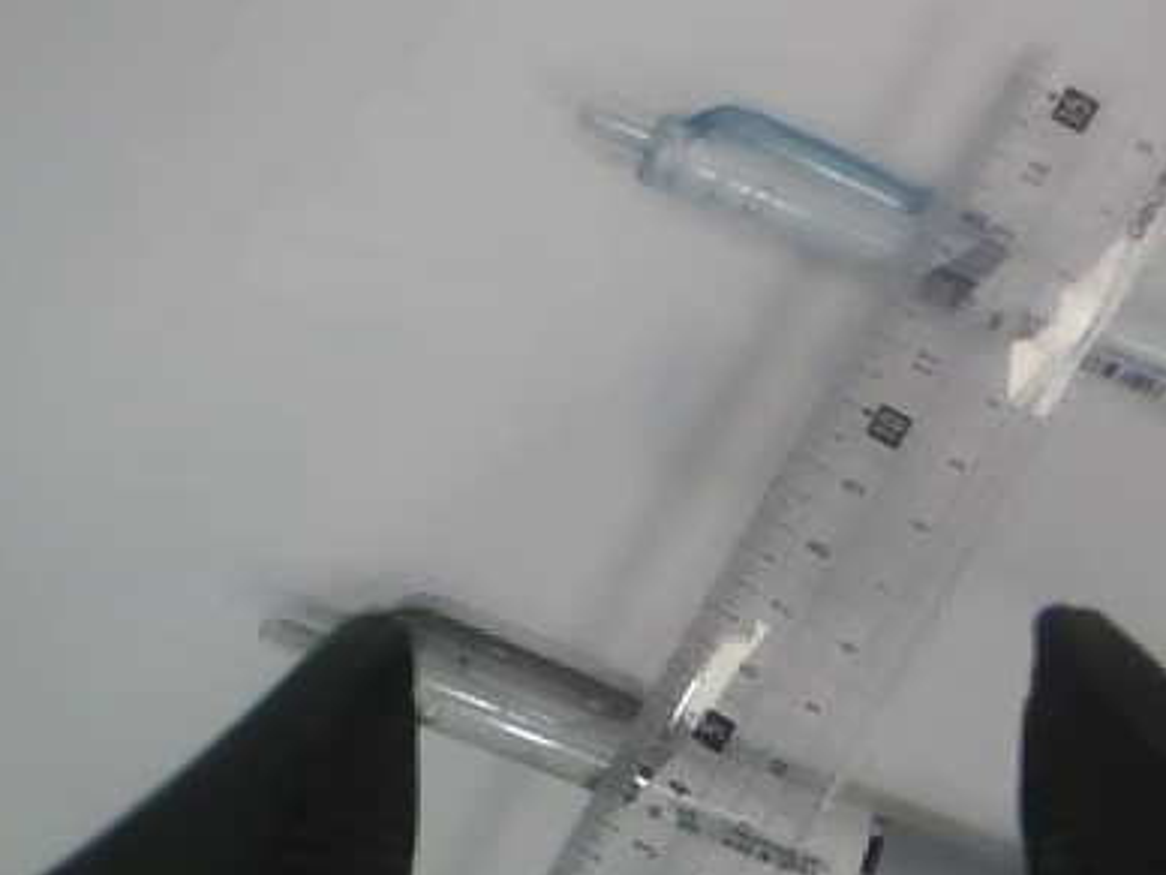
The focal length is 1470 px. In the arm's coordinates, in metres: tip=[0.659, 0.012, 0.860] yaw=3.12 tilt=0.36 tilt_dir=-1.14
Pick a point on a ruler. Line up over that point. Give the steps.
Ruler: at (975, 335)
Going straight down, the gripper lands at: (816, 526)
Gap right in the picture ≈ 0.021 m
Gap up in the picture ≈ 0.028 m
Picture right, in the arm's axes = (cos(yaw), sin(yaw)) = (cos(3.12), sin(3.12)) = (-1.000, 0.022)
Picture up, in the arm's axes = (-sin(yaw), cos(yaw)) = (-0.022, -1.000)
Move = gap right × picture right + gap up × picture up = 0.021 × (-1.000, 0.022) + 0.028 × (-0.022, -1.000) = (-0.022, -0.028) m
New position = tip + move = (0.659, 0.012) + (-0.022, -0.028) = (0.637, -0.016) m
Distance to move = √((-0.022)² + (-0.028)²) = 0.036 m
Lined up before moving (within 0.02 m)? 0.036 ≥ 0.02, so no
